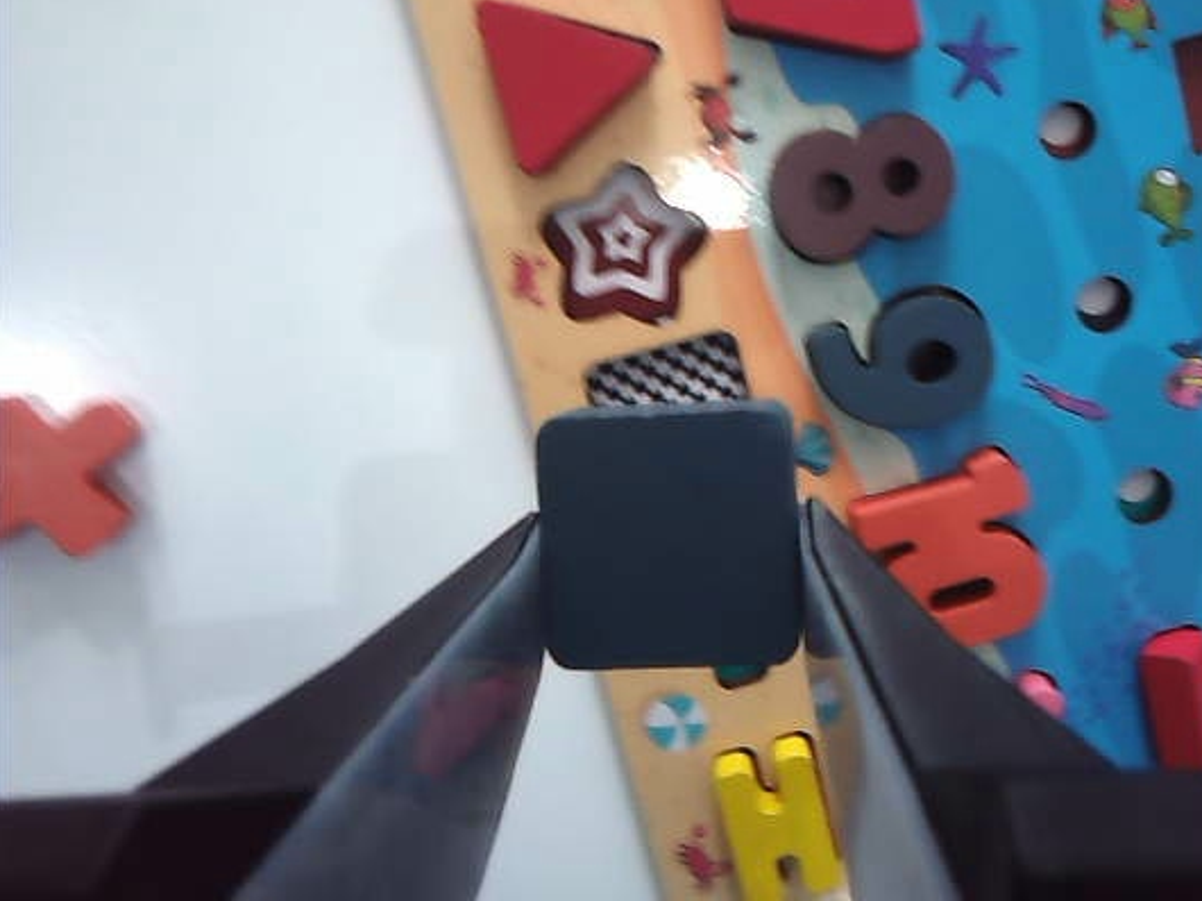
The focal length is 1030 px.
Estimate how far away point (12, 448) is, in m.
0.177
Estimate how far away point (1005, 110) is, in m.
0.212
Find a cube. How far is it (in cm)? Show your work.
Position in the image: (670, 534)
Edge pixels: (668, 408), (675, 667)
Size in the image = √((675 − 668)² + (667 − 408)²) = 259 px
Actual size ≈ 3.1 cm
Distance = focal length × actual size / size in the image = 1030 × 3.1 / 259 = 12.3 cm
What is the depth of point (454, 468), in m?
0.213
